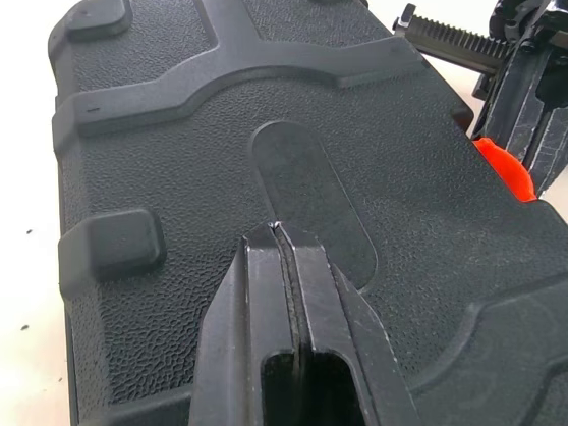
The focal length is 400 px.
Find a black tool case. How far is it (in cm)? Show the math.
Position in the image: (225, 107)
Endpoints: (62, 219), (545, 203)
Size in the image = √((545 − 62)² + (219 − 203)²) = 483 px
True size ≈ 13.4 cm
Distance = focal length × true size / size in the image = 400 × 13.4 / 483 = 11.1 cm
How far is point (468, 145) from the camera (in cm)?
12.1
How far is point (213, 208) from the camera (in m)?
0.106
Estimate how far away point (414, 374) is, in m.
0.087
